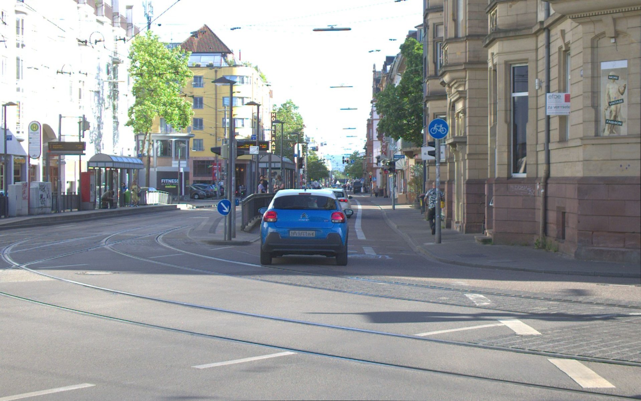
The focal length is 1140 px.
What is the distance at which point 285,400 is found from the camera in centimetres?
899

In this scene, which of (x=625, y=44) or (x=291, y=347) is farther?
(x=625, y=44)

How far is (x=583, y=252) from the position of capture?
24.4m

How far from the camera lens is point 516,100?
2972cm

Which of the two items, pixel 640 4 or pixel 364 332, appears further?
pixel 640 4

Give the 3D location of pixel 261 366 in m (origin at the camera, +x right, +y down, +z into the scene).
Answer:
(-0.53, 1.58, 10.77)

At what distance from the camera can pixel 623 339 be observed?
1243 cm

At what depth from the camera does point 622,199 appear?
2300 centimetres

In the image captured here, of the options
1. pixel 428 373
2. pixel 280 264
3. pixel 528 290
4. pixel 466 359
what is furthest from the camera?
pixel 280 264

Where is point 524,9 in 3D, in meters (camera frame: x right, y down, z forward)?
(5.29, -4.76, 29.35)

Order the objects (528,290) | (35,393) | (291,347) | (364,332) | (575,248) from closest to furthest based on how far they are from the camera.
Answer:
(35,393)
(291,347)
(364,332)
(528,290)
(575,248)

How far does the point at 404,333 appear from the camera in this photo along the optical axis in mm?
12776

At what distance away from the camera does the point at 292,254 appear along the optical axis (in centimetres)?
2210

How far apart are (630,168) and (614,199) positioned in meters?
0.71

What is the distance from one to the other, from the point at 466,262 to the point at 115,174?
138 ft

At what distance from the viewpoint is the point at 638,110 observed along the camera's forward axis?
2274cm

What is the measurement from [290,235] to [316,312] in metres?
6.73

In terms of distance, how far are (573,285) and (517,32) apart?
12.2 m

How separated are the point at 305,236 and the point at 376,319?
7346 mm

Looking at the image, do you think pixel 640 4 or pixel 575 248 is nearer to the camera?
pixel 640 4

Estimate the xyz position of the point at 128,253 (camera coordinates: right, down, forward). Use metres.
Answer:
(-4.08, 1.21, 24.63)

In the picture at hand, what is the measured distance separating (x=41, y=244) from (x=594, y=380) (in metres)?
20.1

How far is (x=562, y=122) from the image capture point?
89.9 ft
